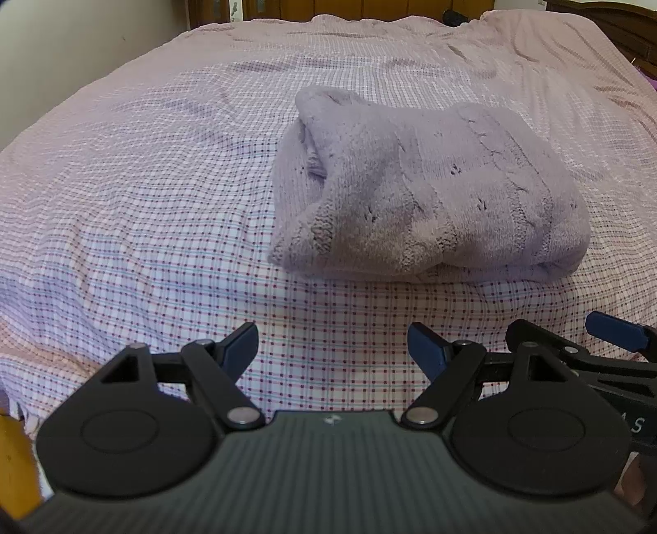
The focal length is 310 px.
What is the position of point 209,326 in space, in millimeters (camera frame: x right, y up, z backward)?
(-80, -41, -186)

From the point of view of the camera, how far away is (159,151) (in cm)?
30.8

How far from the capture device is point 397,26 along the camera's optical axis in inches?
44.57

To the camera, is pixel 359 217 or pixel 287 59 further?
pixel 287 59

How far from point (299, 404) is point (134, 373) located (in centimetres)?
11.7

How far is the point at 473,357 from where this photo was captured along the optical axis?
8.8 cm

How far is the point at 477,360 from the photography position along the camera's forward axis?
0.086m

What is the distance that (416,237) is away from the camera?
163mm

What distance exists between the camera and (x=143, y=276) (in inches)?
7.55

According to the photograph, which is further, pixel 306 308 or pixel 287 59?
pixel 287 59

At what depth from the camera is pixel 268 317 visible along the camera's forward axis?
19.2 centimetres

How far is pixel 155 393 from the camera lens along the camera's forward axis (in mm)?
63

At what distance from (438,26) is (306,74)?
1220 mm

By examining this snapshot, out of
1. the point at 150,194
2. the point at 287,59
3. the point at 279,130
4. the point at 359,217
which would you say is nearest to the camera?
the point at 359,217

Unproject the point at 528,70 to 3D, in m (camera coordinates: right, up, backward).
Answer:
(0.529, 0.526, -0.586)

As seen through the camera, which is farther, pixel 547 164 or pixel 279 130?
pixel 279 130

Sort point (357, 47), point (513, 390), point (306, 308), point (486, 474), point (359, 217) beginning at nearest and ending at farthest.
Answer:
1. point (486, 474)
2. point (513, 390)
3. point (359, 217)
4. point (306, 308)
5. point (357, 47)

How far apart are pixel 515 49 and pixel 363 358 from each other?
4.579 feet

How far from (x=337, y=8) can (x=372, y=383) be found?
3052mm

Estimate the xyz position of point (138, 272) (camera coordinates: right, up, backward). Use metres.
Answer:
(-0.142, -0.006, -0.193)

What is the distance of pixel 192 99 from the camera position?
1.364 ft

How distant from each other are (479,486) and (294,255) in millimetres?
125
